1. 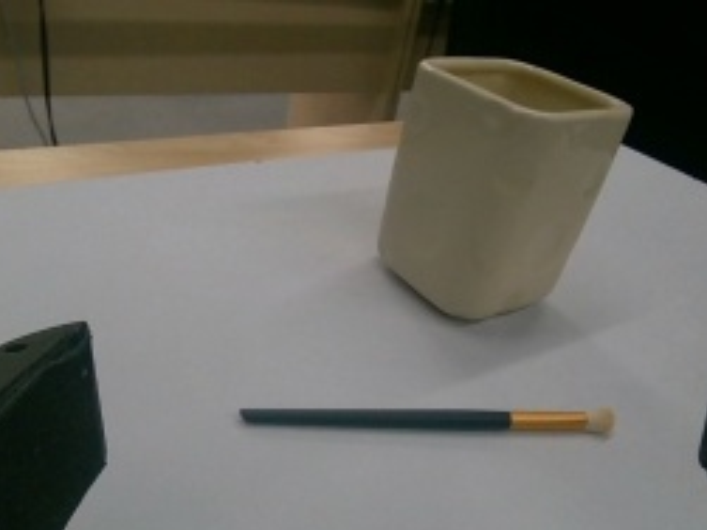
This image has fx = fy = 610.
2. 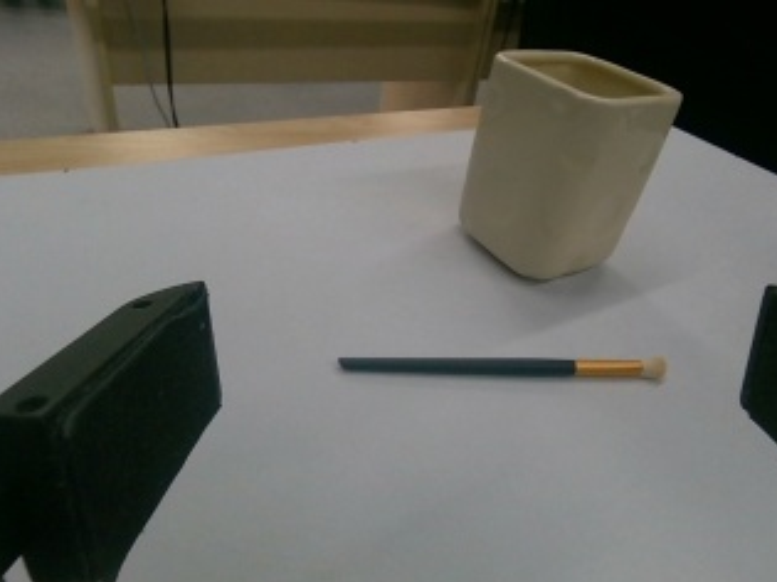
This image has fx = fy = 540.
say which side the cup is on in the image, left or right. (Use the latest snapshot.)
right

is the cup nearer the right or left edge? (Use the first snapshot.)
right

